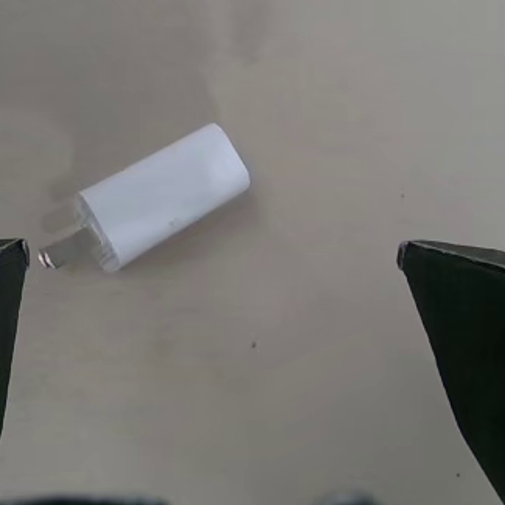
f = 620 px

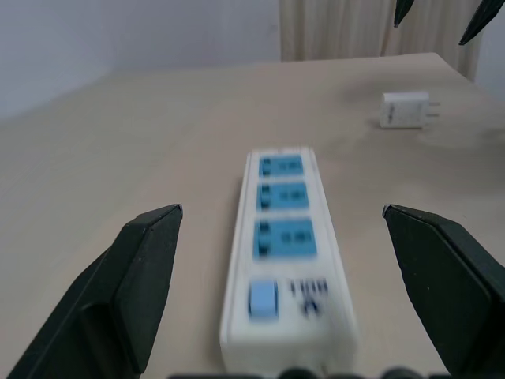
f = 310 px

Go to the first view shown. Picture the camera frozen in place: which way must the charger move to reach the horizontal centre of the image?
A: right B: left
A
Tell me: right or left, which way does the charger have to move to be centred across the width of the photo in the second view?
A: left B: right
A
